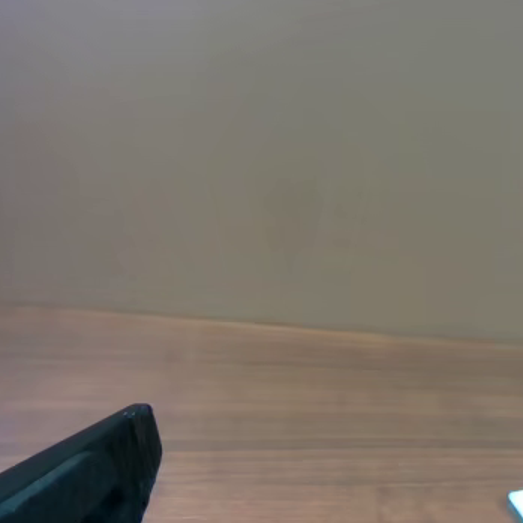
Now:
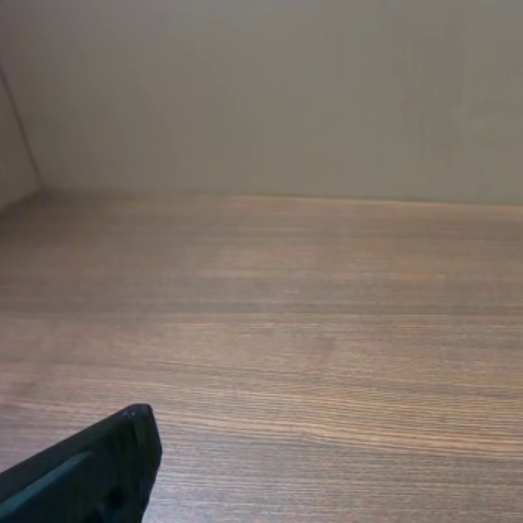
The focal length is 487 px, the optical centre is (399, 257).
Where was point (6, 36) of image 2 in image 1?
out of view
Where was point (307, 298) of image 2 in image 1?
hidden
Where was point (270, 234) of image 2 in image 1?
[103, 357]
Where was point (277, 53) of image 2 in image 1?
[136, 173]
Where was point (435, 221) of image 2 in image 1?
[284, 346]
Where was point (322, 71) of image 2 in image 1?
[182, 195]
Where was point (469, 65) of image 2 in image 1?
[325, 205]
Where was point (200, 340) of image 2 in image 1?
hidden
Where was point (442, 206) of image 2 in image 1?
[293, 330]
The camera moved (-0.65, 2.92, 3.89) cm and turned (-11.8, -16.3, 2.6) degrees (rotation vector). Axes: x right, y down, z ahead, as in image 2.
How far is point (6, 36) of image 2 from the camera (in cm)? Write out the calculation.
In image 1: out of view, so can't triangulate
Depth ~ 59.1 cm
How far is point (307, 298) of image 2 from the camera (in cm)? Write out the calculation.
In image 1: hidden, so can't triangulate
Depth ~ 44.7 cm
